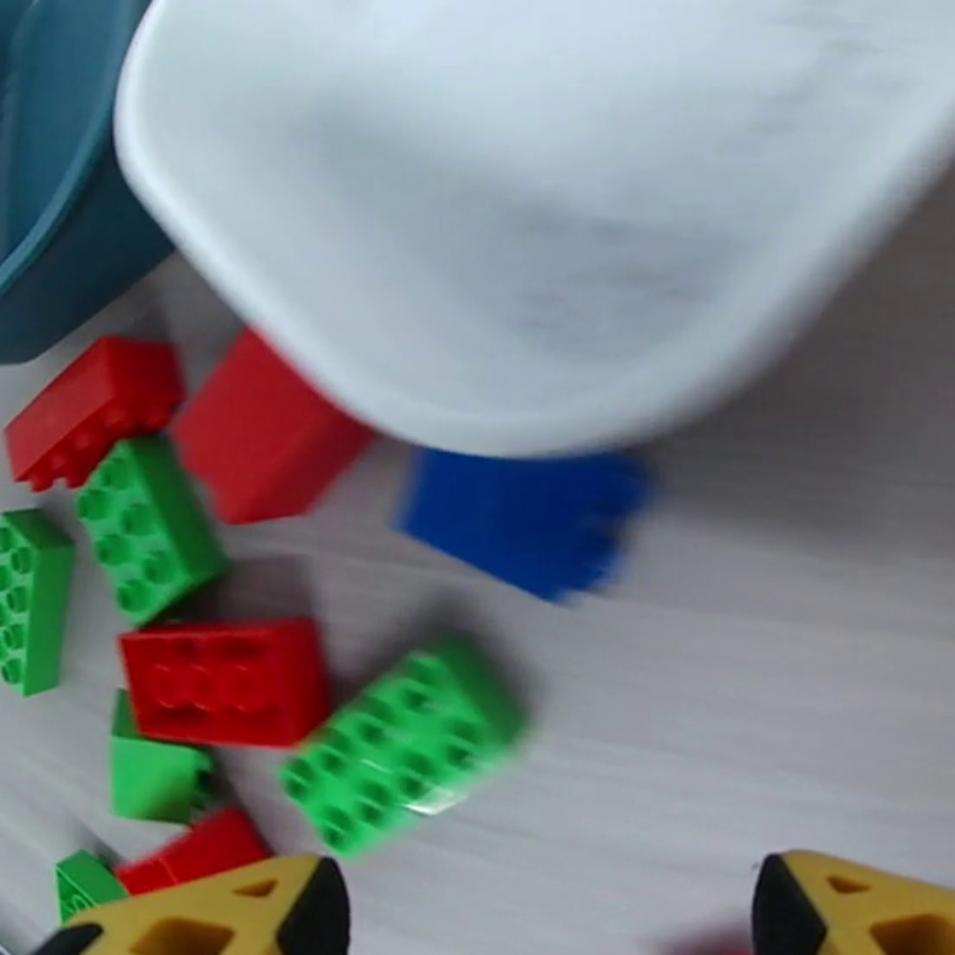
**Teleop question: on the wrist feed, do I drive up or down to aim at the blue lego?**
up

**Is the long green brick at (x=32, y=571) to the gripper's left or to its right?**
left

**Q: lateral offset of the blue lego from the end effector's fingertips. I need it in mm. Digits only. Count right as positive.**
-6

